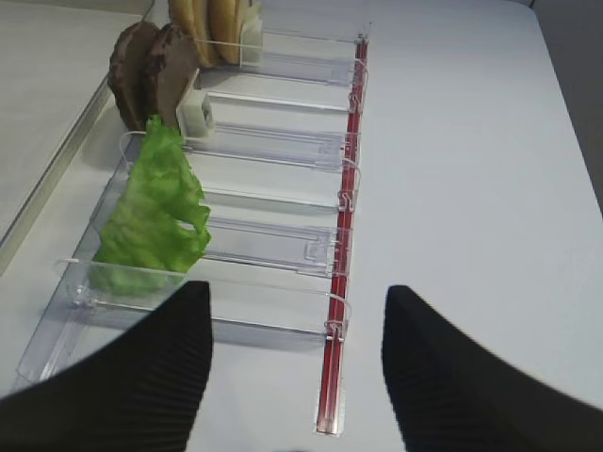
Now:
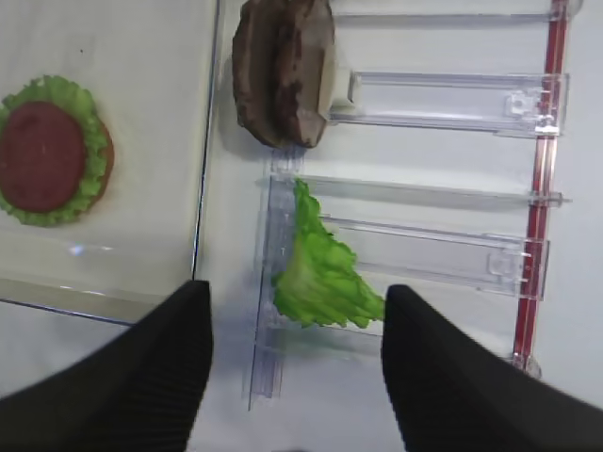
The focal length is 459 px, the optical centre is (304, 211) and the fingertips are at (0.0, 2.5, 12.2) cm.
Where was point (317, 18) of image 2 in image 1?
[187, 44]
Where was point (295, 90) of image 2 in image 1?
[160, 61]
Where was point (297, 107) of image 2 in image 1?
[158, 71]
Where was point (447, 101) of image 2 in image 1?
[278, 146]
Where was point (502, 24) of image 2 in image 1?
[317, 112]
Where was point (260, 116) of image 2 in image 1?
[128, 82]
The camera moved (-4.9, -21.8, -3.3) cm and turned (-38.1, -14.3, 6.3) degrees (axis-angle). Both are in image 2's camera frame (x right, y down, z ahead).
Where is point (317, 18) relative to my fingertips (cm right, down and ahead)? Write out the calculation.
Same point in image 1: (187, 44)
Lens distortion: small
With the camera's turn undone = (187, 44) rotated by (38.1, 14.3, -6.3) degrees = (215, -469)
Parallax in y = -469 − 18 = -487 px
Pixels from centre = -469 − 211 = -680 px
Depth = (focal length × move down − pixels from centre × move ahead) ÷ parallax = (459 × (-21.8) − (-680) × (-3.3)) ÷ (-487) = (-10006.2 − 2244) ÷ (-487) = -12250.2 ÷ (-487) = 25.2 cm
Right of the camera = (x − centre x) × depth ÷ focal length = (317 − 304) × 25.2 ÷ 459 = 0.7 cm
Down from the camera = (y − centre y) × depth ÷ focal length = (18 − 211) × 25.2 ÷ 459 = -10.6 cm
From the fingertips = (right, down, depth) − fingertips = (0.7, -10.6, 25.2) − (0.0, 2.5, 12.2) = (0.7, -13.1, 13.0) cm
Would the fingertips close on that exact spot? no
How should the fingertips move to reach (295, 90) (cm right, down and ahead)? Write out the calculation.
Same point in image 1: (160, 61)
Lens distortion: small
With the camera's turn undone = (160, 61) rotated by (38.1, 14.3, -6.3) degrees = (185, -408)
Parallax in y = -408 − 90 = -498 px
Pixels from centre = -408 − 211 = -619 px
Depth = (focal length × move down − pixels from centre × move ahead) ÷ parallax = (459 × (-21.8) − (-619) × (-3.3)) ÷ (-498) = (-10006.2 − 2042.7) ÷ (-498) = -12048.9 ÷ (-498) = 24.2 cm
Right of the camera = (x − centre x) × depth ÷ focal length = (295 − 304) × 24.2 ÷ 459 = -0.5 cm
Down from the camera = (y − centre y) × depth ÷ focal length = (90 − 211) × 24.2 ÷ 459 = -6.4 cm
From the fingertips = (right, down, depth) − fingertips = (-0.5, -6.4, 24.2) − (0.0, 2.5, 12.2) = (-0.5, -8.9, 12.0) cm
Would the fingertips close on that exact spot? no
